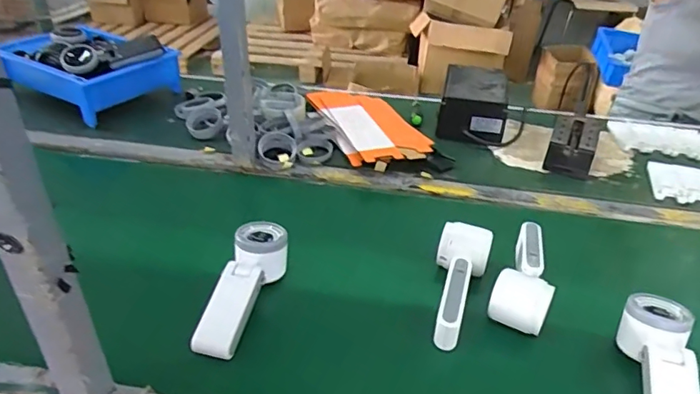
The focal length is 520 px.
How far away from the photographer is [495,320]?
1.811 ft

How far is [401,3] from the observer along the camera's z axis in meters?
2.789

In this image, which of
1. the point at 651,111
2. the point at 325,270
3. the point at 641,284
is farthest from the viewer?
the point at 651,111

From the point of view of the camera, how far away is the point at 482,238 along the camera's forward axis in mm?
612

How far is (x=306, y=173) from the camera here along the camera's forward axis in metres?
0.813

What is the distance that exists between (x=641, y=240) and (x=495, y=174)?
457mm

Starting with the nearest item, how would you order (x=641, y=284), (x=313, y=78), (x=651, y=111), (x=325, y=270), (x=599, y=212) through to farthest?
(x=325, y=270)
(x=599, y=212)
(x=641, y=284)
(x=651, y=111)
(x=313, y=78)

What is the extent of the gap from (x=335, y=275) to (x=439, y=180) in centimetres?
24.8

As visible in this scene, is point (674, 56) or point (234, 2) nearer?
point (234, 2)

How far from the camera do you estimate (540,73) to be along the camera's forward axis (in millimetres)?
2601

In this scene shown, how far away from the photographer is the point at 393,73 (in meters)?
2.390

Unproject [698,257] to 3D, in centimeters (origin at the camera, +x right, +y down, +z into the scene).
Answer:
(69.9, 12.1, 104.2)

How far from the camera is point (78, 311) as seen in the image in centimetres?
40.5

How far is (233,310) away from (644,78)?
1.105 m

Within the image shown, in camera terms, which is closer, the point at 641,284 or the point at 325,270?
the point at 325,270

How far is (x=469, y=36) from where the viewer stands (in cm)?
262.9

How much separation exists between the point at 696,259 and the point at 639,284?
0.380 ft

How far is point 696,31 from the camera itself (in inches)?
43.03

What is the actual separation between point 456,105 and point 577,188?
0.761 feet

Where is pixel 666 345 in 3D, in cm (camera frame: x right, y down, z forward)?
(29.5, 13.9, 48.4)

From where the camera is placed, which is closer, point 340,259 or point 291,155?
point 340,259

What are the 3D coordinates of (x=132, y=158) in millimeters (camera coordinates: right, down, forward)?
(-355, -64, 850)

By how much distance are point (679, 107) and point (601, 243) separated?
368 mm
